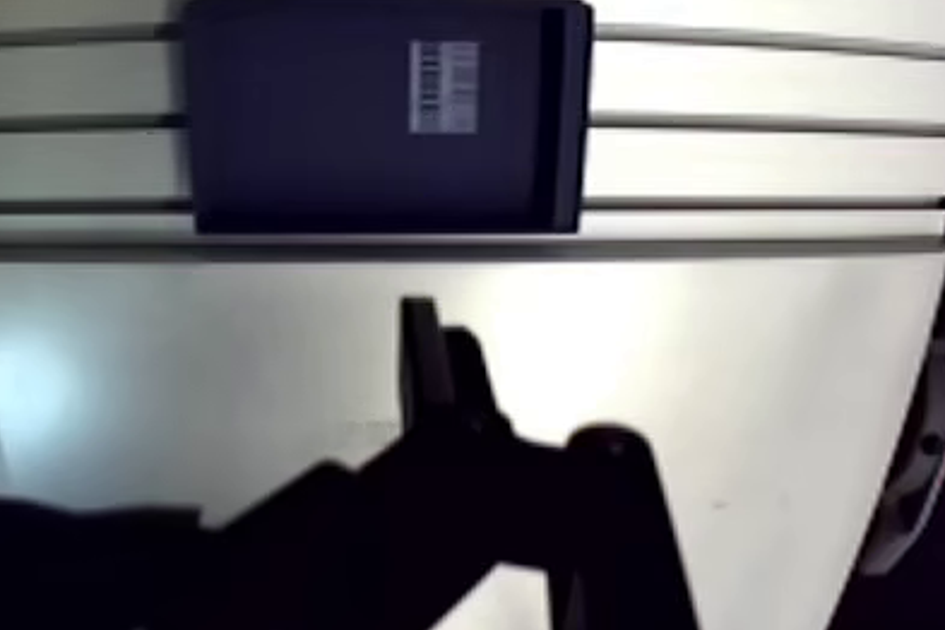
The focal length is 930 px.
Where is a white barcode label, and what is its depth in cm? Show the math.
Pixel: (443, 61)
Opposite edges: (444, 42), (444, 133)
Apparent span = 133 − 42 = 91 px
Actual span ≈ 5.0 cm
Distance = focal length × actual span / apparent span = 930 × 5.0 / 91 = 51.1 cm
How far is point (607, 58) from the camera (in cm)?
48.8
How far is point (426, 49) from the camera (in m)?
0.48
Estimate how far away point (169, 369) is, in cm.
54.9
